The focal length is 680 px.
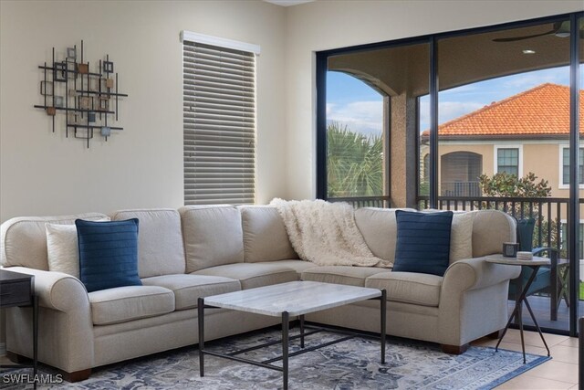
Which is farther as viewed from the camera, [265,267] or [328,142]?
[328,142]

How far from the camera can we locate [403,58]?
620cm

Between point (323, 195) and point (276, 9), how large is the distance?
1.90 meters

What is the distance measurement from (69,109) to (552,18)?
3730 millimetres

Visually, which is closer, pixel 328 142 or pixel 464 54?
pixel 464 54

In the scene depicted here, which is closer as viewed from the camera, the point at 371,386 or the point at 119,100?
the point at 371,386

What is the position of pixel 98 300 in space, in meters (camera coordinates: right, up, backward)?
(-1.18, -0.64, -4.16)

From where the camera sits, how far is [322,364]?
14.6ft

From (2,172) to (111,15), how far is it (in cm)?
151

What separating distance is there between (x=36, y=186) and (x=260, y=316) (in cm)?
190

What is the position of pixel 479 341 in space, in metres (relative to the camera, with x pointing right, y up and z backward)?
(1.41, -1.09, -5.13)

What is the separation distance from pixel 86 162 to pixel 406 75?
2.89m

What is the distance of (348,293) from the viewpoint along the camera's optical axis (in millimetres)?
4352

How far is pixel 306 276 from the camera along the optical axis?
17.9ft

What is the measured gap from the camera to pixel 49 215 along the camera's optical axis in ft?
16.2

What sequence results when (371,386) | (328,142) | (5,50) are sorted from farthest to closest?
(328,142), (5,50), (371,386)

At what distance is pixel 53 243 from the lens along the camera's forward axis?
14.7 feet

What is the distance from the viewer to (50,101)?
495 cm

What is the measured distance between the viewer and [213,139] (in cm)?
621

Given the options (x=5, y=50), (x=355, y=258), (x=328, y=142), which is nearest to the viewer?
(x=5, y=50)

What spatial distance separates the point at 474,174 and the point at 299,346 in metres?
2.13

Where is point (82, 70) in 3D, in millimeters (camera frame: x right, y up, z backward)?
(-1559, 924, -5098)

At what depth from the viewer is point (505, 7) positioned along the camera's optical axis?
17.9 ft
